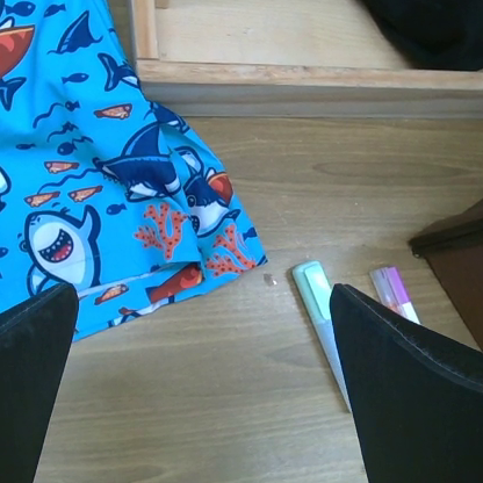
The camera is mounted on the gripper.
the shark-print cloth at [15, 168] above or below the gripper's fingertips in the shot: Above.
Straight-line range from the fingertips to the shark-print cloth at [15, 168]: 23.3 cm.
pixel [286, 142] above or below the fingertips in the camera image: Above.
